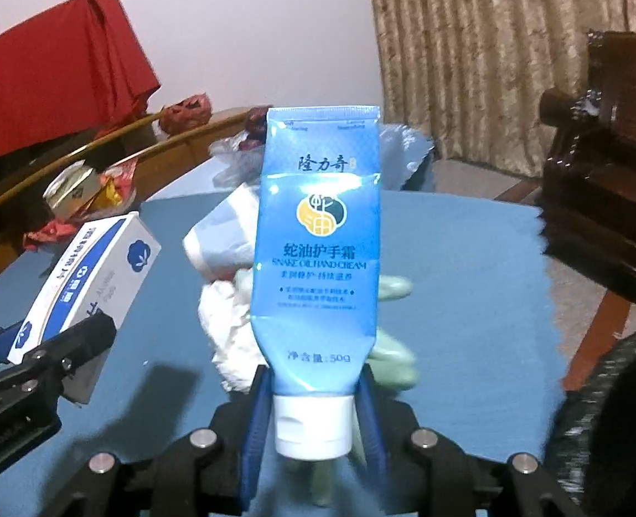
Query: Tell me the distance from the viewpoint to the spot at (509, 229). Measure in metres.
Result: 0.391
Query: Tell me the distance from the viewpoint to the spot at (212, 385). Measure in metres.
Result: 0.276
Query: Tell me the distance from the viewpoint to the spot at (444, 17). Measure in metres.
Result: 1.666
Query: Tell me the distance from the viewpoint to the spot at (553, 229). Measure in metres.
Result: 1.050
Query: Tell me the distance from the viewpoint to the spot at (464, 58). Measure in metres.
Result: 1.738
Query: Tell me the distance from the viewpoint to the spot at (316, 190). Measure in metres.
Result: 0.120
